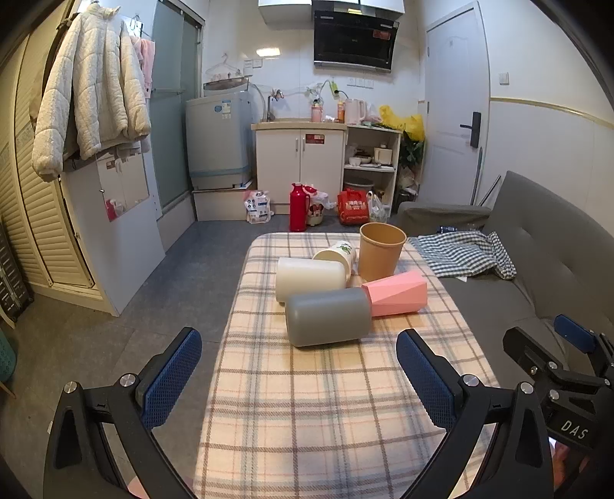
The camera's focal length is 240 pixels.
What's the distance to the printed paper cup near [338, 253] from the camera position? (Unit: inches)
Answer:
15 in
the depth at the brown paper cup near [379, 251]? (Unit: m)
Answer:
0.38 m
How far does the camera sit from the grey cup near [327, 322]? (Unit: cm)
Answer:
28 cm
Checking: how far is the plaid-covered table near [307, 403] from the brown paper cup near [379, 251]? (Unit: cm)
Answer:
27 cm
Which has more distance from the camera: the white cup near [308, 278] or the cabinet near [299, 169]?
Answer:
the cabinet
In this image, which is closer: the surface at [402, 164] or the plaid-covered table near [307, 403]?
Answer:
the plaid-covered table near [307, 403]
